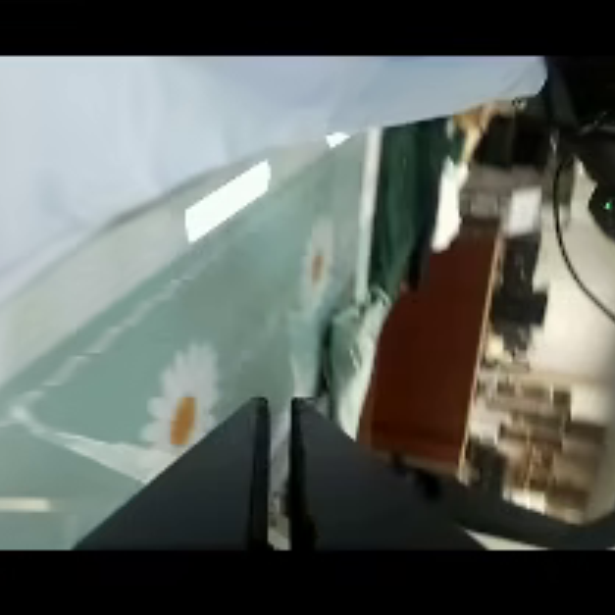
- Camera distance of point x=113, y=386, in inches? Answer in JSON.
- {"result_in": 15.9}
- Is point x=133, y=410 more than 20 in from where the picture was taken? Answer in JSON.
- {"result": false}
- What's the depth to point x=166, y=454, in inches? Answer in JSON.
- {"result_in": 19.2}
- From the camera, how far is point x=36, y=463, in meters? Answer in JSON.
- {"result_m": 0.347}
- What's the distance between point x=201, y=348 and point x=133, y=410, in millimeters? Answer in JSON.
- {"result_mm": 94}
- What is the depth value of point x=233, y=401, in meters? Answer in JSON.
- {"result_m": 0.600}
